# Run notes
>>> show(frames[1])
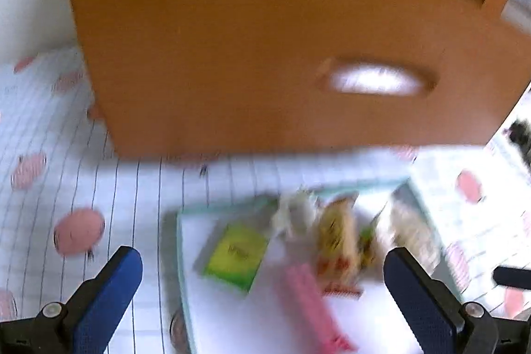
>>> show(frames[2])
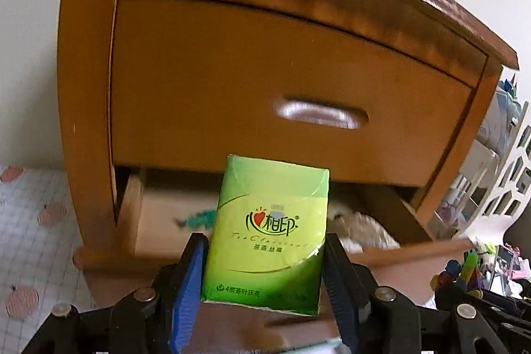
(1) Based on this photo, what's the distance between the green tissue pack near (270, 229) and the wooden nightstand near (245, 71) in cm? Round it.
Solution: 15
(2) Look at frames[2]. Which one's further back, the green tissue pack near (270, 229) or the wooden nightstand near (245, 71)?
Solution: wooden nightstand
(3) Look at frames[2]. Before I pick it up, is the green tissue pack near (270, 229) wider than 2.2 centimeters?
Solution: yes
